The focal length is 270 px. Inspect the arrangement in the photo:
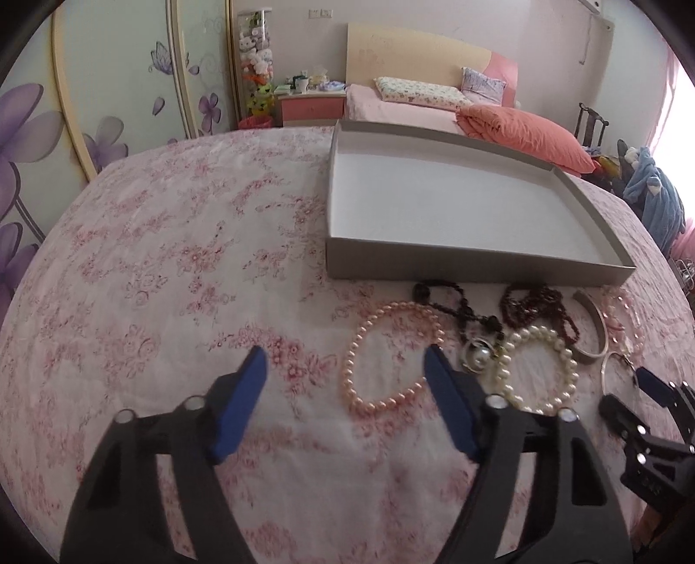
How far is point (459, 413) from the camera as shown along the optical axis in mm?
74

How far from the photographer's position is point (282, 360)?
13.5 cm

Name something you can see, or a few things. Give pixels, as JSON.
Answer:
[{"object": "pale pink pearl bracelet", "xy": [387, 356]}]

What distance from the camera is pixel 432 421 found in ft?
0.384

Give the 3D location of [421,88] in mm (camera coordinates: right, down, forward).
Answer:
(525, -1358, 1441)

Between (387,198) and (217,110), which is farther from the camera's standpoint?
(217,110)

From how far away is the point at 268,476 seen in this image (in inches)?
3.81

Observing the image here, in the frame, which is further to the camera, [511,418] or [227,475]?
[227,475]

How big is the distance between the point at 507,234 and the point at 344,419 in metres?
0.205

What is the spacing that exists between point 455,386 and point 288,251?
140 millimetres

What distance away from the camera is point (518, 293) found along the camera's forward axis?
6.66 inches

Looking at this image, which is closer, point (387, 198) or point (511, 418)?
point (511, 418)

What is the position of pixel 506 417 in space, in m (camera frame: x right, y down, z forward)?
(0.048, 0.040, 0.062)

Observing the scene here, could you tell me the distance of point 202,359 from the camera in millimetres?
130

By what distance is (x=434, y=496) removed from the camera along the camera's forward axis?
92 millimetres

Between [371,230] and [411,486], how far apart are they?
170 millimetres

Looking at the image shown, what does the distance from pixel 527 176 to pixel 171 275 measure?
0.427 metres

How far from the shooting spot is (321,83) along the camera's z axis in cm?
154.4
